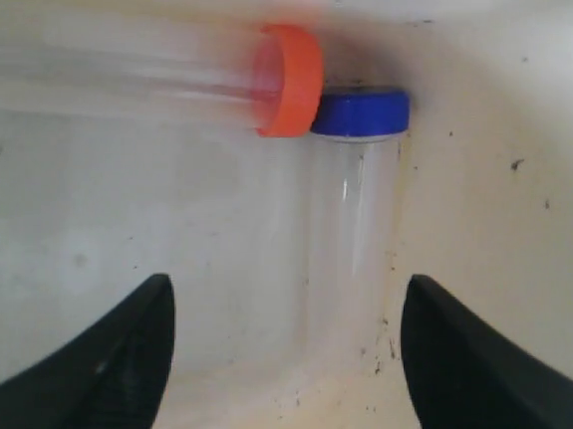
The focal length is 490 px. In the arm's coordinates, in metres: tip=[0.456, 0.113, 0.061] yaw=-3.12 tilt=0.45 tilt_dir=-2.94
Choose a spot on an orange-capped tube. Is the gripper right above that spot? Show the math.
Orange-capped tube: at (49, 59)
Going straight down, the gripper lands at: (214, 224)
Gap right in the image ≈ -0.047 m
Gap up in the image ≈ 0.056 m
Image right, in the arm's axes = (cos(yaw), sin(yaw)) = (cos(-3.12), sin(-3.12)) = (-1.000, -0.022)
Image up, in the arm's axes = (-sin(yaw), cos(yaw)) = (0.022, -1.000)
Move = gap right · image right + gap up · image up = -0.047 · (-1.000, -0.022) + 0.056 · (0.022, -1.000) = (0.048, -0.055) m
Target = tip + move = (0.456, 0.113) + (0.048, -0.055) = (0.504, 0.058) m
Distance to move = √(0.048² + (-0.055)²) = 0.073 m
Lined up (within 0.02 m)? 0.073 ≥ 0.02, so no
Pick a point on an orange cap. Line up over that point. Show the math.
Orange cap: at (290, 57)
Going straight down, the gripper lands at: (214, 224)
Gap right in the image ≈ 0.019 m
Gap up in the image ≈ 0.059 m
Image right, in the arm's axes = (cos(yaw), sin(yaw)) = (cos(-3.12), sin(-3.12)) = (-1.000, -0.022)
Image up, in the arm's axes = (-sin(yaw), cos(yaw)) = (0.022, -1.000)
Move = gap right · image right + gap up · image up = 0.019 · (-1.000, -0.022) + 0.059 · (0.022, -1.000) = (-0.018, -0.059) m
Target = tip + move = (0.456, 0.113) + (-0.018, -0.059) = (0.438, 0.054) m
Distance to move = √((-0.018)² + (-0.059)²) = 0.062 m
Lined up to begin with (within 0.02 m)? 0.062 ≥ 0.02, so no
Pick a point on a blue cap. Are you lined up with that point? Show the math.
Blue cap: at (361, 111)
Going straight down, the gripper lands at: (214, 224)
Gap right in the image ≈ 0.043 m
Gap up in the image ≈ 0.041 m
Image right, in the arm's axes = (cos(yaw), sin(yaw)) = (cos(-3.12), sin(-3.12)) = (-1.000, -0.022)
Image up, in the arm's axes = (-sin(yaw), cos(yaw)) = (0.022, -1.000)
Move = gap right · image right + gap up · image up = 0.043 · (-1.000, -0.022) + 0.041 · (0.022, -1.000) = (-0.042, -0.042) m
Target = tip + move = (0.456, 0.113) + (-0.042, -0.042) = (0.414, 0.071) m
Distance to move = √((-0.042)² + (-0.042)²) = 0.059 m
Lined up (within 0.02 m)? 0.059 ≥ 0.02, so no
